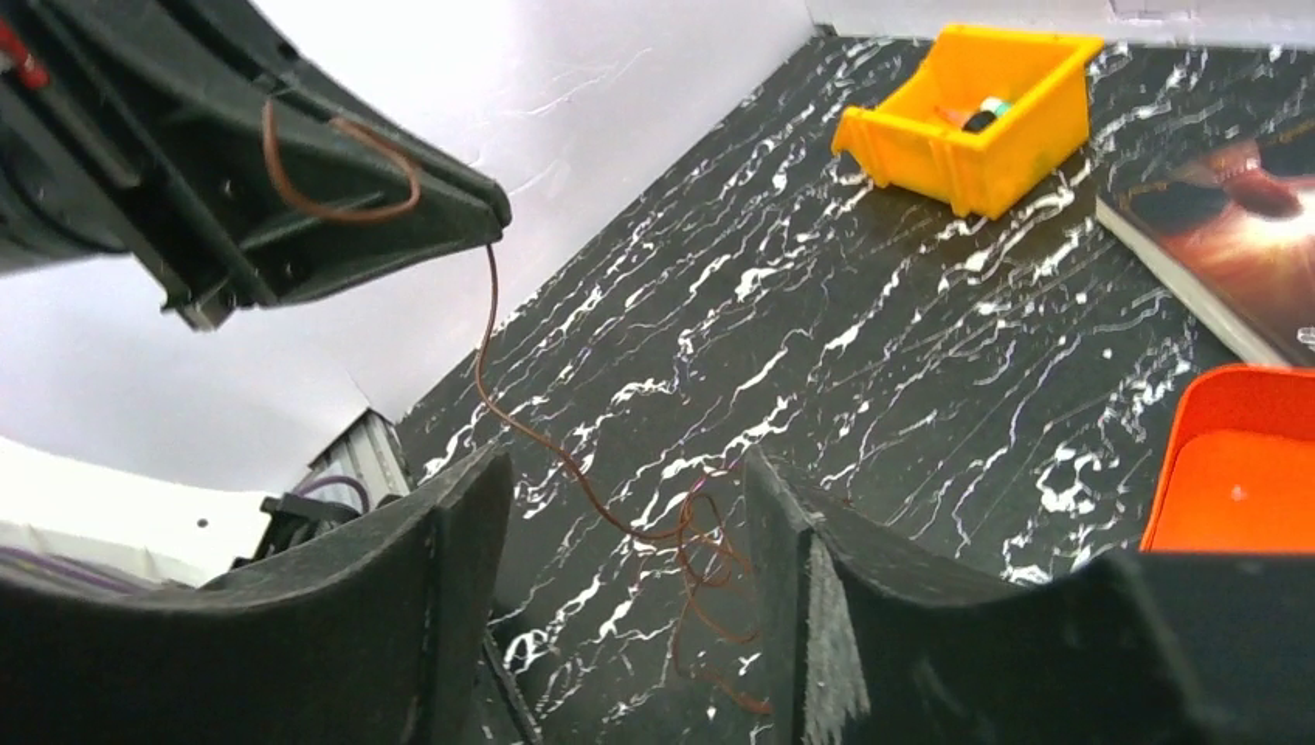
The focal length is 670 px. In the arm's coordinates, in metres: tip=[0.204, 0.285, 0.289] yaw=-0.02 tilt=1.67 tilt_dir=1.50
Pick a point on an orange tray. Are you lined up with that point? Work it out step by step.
Orange tray: at (1235, 497)
Going straight down, the gripper lands: below the image
Gap right in the image ≈ 0.183 m
Gap up in the image ≈ 0.094 m
Image right, in the arm's axes = (cos(yaw), sin(yaw)) = (cos(-0.02), sin(-0.02)) = (1.000, -0.020)
Image up, in the arm's axes = (-sin(yaw), cos(yaw)) = (0.020, 1.000)
Move = gap right × image right + gap up × image up = 0.183 × (1.000, -0.020) + 0.094 × (0.020, 1.000) = (0.185, 0.090) m
Target = tip + move = (0.204, 0.285) + (0.185, 0.090) = (0.389, 0.375) m
Distance to move = √(0.185² + 0.090²) = 0.206 m
Lined up (within 0.02 m)? 0.206 ≥ 0.02, so no
